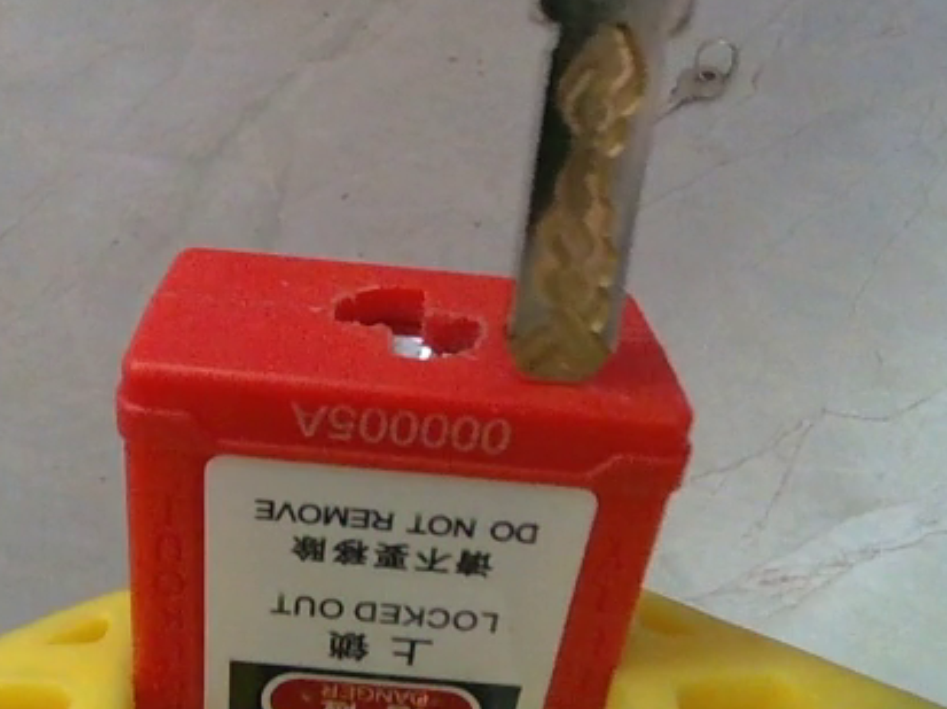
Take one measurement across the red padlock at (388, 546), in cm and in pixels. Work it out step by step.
True span ≈ 3.6 cm
Edge pixels: (130, 517), (643, 575)
Span in the image = sqrt((643 - 130)^2 + (575 - 517)^2) = 516 px
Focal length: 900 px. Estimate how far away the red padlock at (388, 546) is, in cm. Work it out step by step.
Depth = focal length * true span / span in the image = 900 * 3.6 / 516 = 6.3 cm
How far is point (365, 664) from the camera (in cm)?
6.8
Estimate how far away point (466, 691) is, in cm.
6.8
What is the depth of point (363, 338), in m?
0.063
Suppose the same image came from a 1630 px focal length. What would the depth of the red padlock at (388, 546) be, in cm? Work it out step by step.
Depth = focal length * true span / span in the image = 1630 * 3.6 / 516 = 11.4 cm
